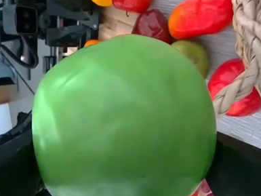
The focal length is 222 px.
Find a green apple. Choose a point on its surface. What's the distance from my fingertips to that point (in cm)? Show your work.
Where the fingertips would meet: pixel (124, 132), depth ≈ 10.9 cm
Green apple: pixel (125, 121), depth ≈ 7.2 cm
Ahead = object depth - fingertip depth = 7.2 - 10.9 = -3.7 cm
Right of the fingertips ≈ -0.3 cm
Down from the fingertips ≈ -1.0 cm
Distance = √(ahead² + right² + down²) = √((-3.7)² + (-0.3)² + (-1.0)²) = 3.8 cm
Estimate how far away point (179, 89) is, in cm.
7.6
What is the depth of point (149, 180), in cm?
7.5
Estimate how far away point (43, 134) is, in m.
0.079
